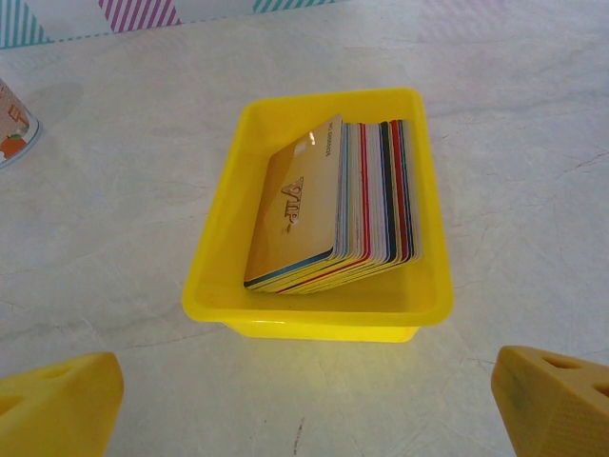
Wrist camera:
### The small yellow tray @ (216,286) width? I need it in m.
0.092

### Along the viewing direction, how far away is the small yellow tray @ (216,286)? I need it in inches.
5.9

